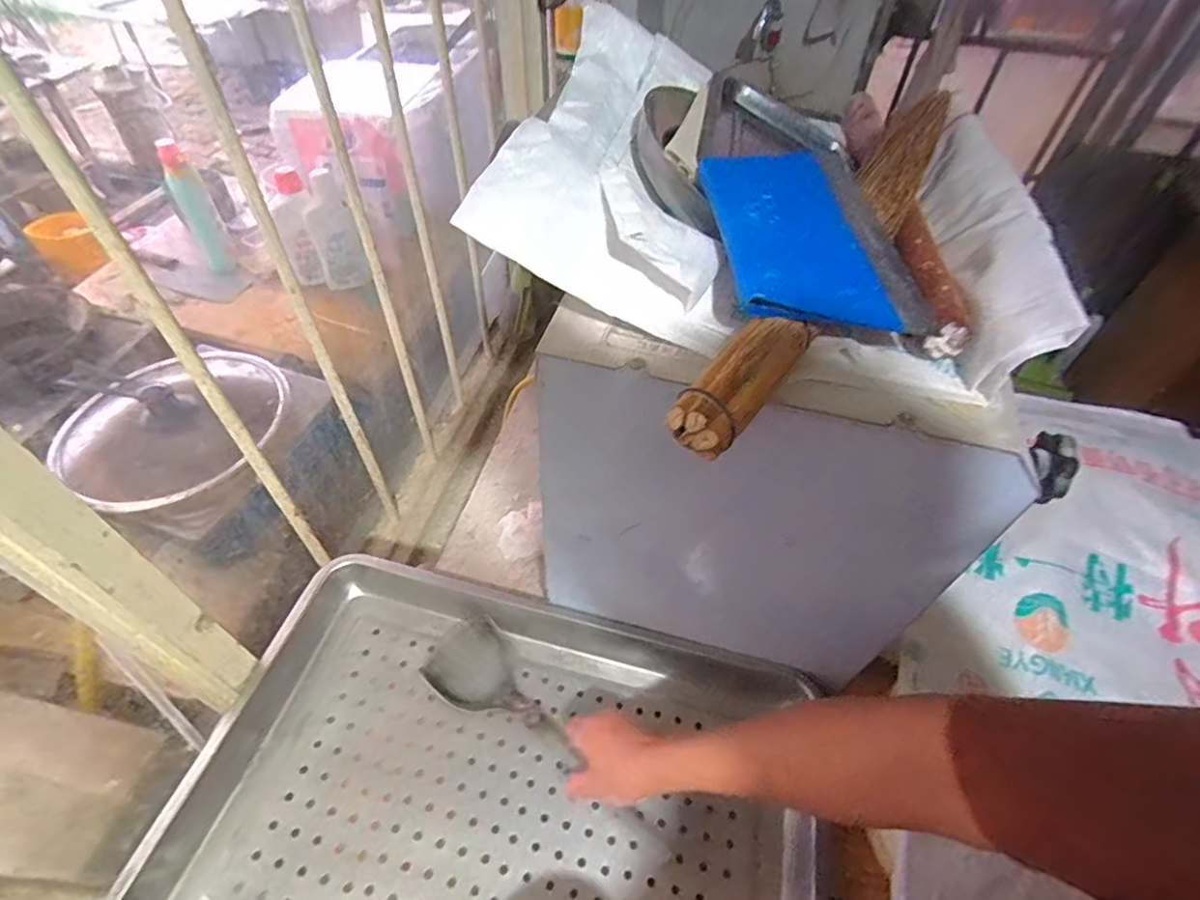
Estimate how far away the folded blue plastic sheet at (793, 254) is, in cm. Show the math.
Edges: (703, 160), (915, 329)
Real span ≈ 18.7 cm
Apparent span = sqrt((915 - 703)^2 + (329 - 160)^2) = 271 px
Focal length ≈ 590 px
Distance from the camera = focal length * real span / apparent span = 590 * 18.7 / 271 = 40.7 cm
